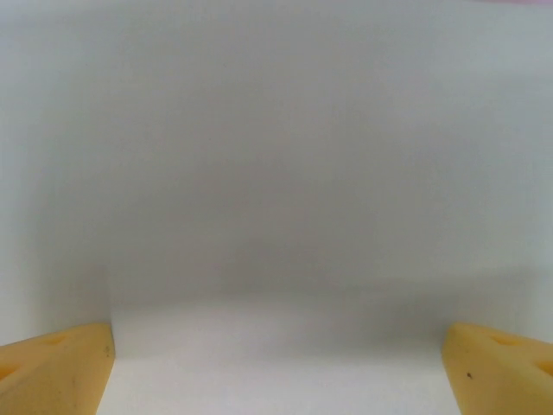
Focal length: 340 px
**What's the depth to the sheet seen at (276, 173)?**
8.5 cm

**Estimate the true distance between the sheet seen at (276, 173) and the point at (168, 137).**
2.8 cm

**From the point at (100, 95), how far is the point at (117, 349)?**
6.9 cm

